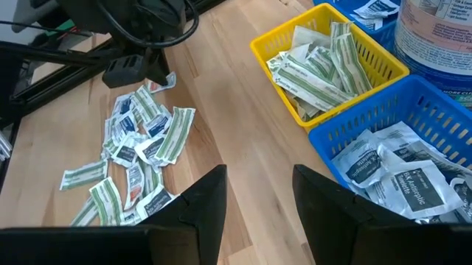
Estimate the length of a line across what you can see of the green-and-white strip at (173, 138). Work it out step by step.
Actual span ≈ 8.6 cm
Edge pixels: (165, 161), (185, 108)
Span in the image = √((185 - 165)² + (161 - 108)²) = 57 px
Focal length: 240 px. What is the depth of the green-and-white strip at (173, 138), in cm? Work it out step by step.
Distance = focal length · actual span / span in the image = 240 · 8.6 / 57 = 36.2 cm
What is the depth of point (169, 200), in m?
0.296
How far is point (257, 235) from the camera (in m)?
0.247
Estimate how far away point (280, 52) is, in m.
0.326
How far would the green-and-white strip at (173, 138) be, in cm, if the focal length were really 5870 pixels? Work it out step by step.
Distance = focal length · actual span / span in the image = 5870 · 8.6 / 57 = 885.6 cm
